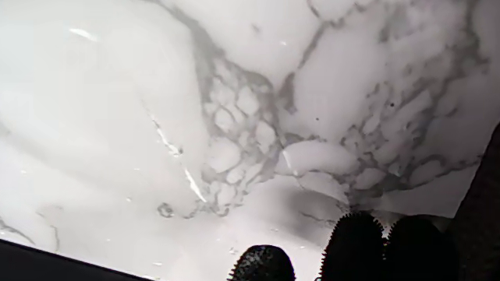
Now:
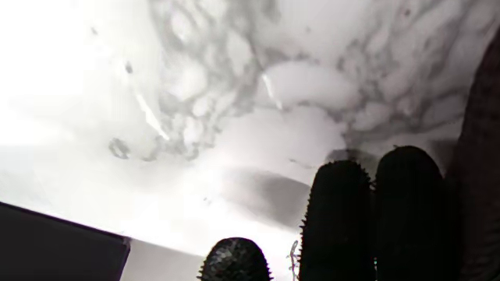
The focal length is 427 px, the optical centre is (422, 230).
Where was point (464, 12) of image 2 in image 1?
[434, 103]
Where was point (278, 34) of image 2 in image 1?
[296, 123]
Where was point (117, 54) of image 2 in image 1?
[173, 141]
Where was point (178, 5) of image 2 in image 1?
[221, 106]
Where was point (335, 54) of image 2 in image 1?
[339, 134]
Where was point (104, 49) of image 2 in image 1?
[164, 137]
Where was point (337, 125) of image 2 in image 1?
[341, 186]
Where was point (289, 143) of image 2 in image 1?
[302, 201]
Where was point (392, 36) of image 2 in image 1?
[382, 121]
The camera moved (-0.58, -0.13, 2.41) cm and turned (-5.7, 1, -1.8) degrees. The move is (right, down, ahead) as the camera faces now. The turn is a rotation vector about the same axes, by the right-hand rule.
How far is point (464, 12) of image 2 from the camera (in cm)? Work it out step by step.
In image 1: (434, 103)
Lens distortion: small
Corrected for the turn = (434, 103) rotated by (5.7, -1, 1.8) degrees = (432, 56)
Shift in y = 56 - 12 = 44 px
Pixels from centre = 56 - 230 = -174 px
Depth = (focal length · move down - pixels from centre · move ahead) / shift = (427 · (-0.13) - (-174) · 2.41) / 44 = (-55.51 - (-419.34)) / 44 = 363.83 / 44 = 8.3 cm
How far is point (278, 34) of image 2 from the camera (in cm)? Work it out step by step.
In image 1: (296, 123)
Lens distortion: small
Corrected for the turn = (296, 123) rotated by (5.7, -1, 1.8) degrees = (288, 72)
Shift in y = 72 - 34 = 38 px
Pixels from centre = 72 - 230 = -158 px
Depth = (focal length · move down - pixels from centre · move ahead) / shift = (427 · (-0.13) - (-158) · 2.41) / 38 = (-55.51 - (-380.78)) / 38 = 325.27 / 38 = 8.6 cm
